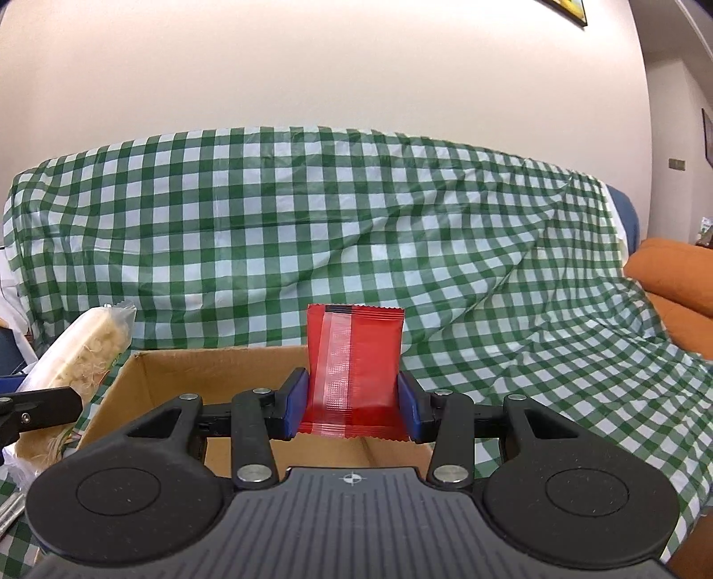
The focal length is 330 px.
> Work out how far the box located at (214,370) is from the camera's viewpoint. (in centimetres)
36.5 centimetres, roughly.
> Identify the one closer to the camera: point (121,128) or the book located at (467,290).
No book in view, so I can't say.
